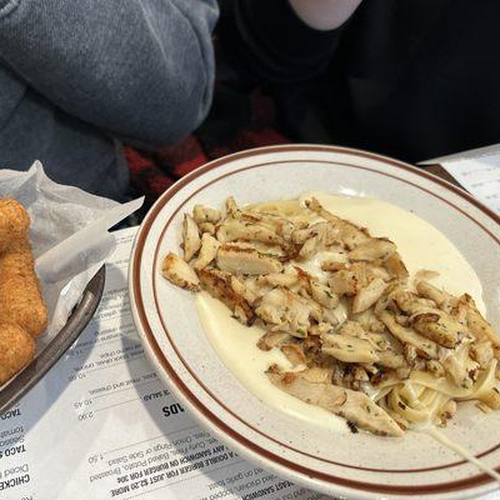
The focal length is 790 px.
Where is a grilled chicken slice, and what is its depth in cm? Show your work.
Location: (336, 401)
Edges: (266, 371), (401, 430)
Size in pixels = √((401 - 266)² + (430 - 371)²) = 147 px
Physical size ≈ 6.8 cm
Depth = focal length × physical size / size in pixels = 790 × 6.8 / 147 = 36.5 cm
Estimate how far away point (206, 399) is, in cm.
35.5
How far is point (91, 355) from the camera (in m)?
0.415
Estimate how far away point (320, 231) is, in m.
0.432
